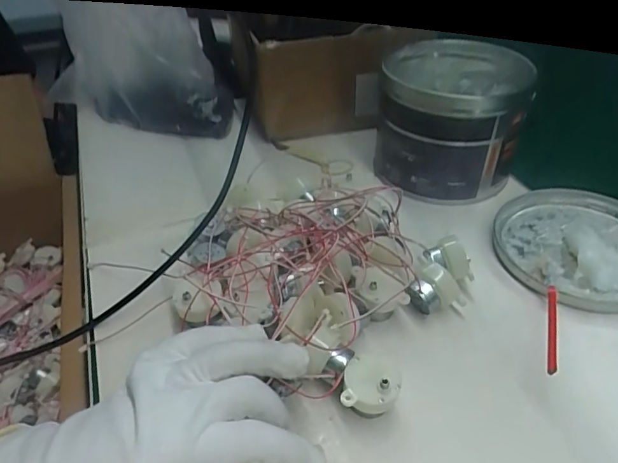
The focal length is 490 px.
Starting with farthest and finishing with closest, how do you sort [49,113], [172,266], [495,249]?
1. [49,113]
2. [495,249]
3. [172,266]

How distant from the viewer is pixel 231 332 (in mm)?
271

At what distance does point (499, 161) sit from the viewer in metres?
0.424

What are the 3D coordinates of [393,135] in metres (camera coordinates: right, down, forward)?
(0.074, -0.084, 0.427)

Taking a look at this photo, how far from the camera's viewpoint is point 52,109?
58.6 cm

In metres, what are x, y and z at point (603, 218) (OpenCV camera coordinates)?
(0.250, -0.011, 0.413)

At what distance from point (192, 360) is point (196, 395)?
21 mm

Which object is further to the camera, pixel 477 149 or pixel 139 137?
pixel 139 137

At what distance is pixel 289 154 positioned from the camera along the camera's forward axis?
498mm

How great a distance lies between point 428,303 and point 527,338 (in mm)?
65

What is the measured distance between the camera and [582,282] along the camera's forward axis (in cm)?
35.7

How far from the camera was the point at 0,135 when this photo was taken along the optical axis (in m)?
0.605

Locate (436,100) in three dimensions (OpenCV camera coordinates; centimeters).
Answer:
(9.7, -10.0, 37.2)

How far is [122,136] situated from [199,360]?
378 mm

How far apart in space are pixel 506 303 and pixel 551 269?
5.1 centimetres

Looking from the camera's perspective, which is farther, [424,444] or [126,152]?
[126,152]

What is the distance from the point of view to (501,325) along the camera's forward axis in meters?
0.321

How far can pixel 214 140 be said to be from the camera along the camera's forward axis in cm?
51.9

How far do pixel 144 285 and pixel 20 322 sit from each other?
1.011ft

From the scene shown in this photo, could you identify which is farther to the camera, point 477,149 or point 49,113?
point 49,113

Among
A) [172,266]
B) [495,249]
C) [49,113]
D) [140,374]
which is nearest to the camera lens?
[140,374]

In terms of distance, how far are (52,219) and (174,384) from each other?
19.12 inches

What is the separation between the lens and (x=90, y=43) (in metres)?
0.543
